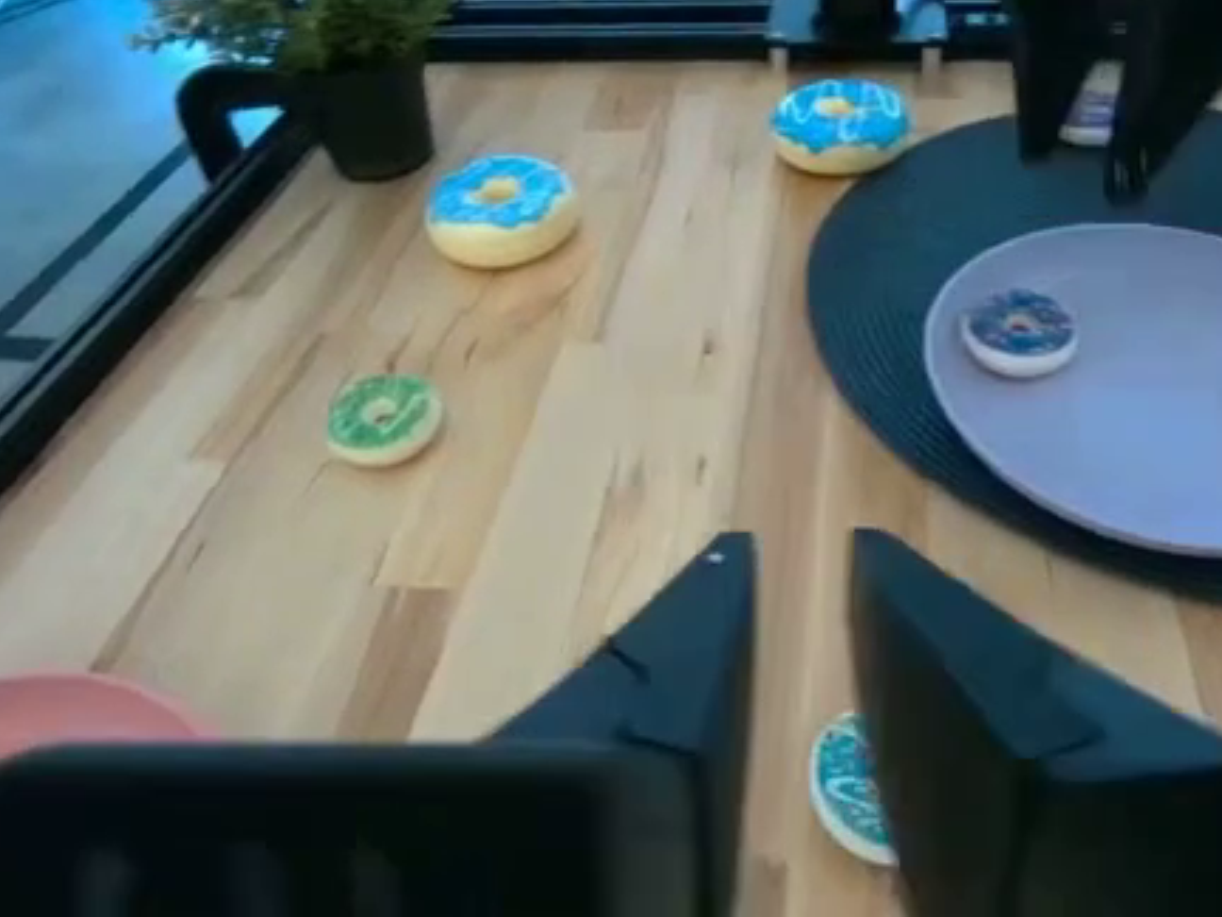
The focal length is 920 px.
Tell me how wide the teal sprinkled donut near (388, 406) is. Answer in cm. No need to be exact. It's about 5 cm across.
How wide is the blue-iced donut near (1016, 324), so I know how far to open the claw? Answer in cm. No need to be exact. It measures about 5 cm.
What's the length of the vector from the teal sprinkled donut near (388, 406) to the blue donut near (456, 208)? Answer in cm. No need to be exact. It's about 14 cm.
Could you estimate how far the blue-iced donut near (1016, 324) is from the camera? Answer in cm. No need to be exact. Approximately 41 cm.
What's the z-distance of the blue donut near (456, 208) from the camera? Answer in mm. Somewhere near 498 mm.
